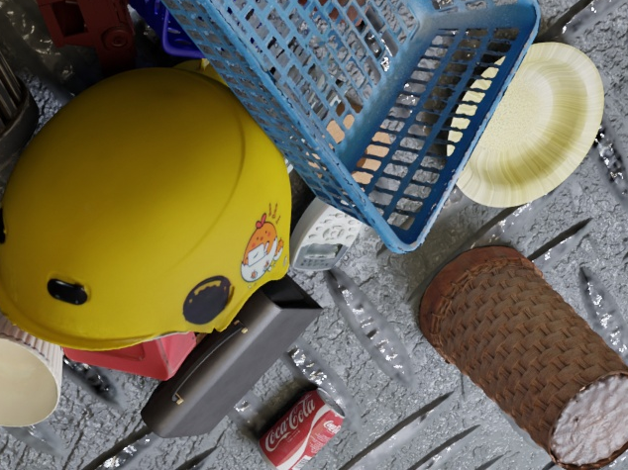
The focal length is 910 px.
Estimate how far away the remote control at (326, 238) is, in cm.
91.2
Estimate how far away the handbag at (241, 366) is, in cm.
85.3
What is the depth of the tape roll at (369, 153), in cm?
90.1
